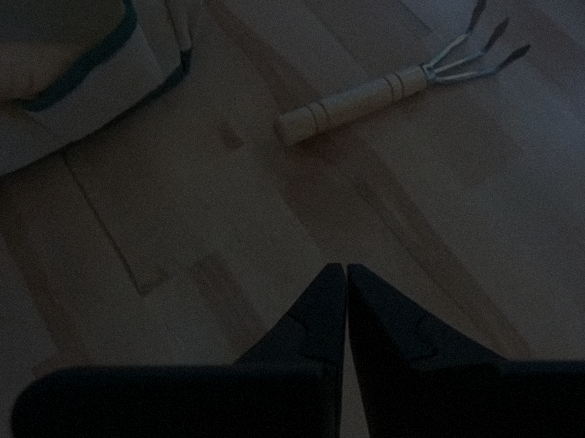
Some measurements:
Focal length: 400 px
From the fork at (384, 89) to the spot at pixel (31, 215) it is 20.0 cm.
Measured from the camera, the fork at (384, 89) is 21.4 cm away.
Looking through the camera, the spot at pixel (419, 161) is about 21.7 cm away.
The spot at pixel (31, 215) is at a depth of 21.4 cm.
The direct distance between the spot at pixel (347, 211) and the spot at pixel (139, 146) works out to 12.2 cm.
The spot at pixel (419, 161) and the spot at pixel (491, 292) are 7.9 cm apart.
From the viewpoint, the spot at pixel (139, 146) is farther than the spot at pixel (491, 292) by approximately 3.2 cm.
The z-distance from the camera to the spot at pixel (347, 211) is 21.0 cm.
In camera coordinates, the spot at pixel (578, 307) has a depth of 19.0 cm.
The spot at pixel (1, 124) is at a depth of 18.1 cm.
